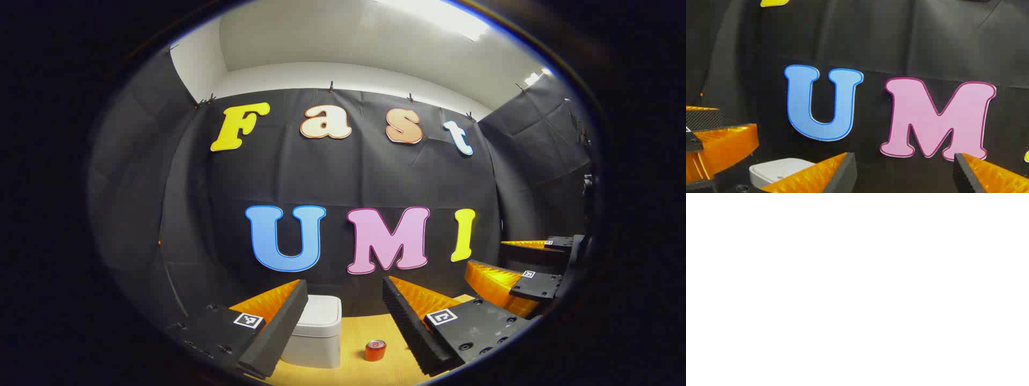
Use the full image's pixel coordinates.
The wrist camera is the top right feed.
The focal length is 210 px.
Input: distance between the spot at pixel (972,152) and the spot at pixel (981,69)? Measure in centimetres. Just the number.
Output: 30.8
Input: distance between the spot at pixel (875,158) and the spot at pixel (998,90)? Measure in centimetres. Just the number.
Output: 47.6
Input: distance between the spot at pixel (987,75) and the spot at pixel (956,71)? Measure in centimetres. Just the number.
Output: 10.3
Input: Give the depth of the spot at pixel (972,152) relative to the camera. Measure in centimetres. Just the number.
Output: 56.6
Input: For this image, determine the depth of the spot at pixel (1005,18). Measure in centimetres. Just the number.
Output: 55.1
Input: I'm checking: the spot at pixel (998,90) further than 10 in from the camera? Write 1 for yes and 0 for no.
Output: 1
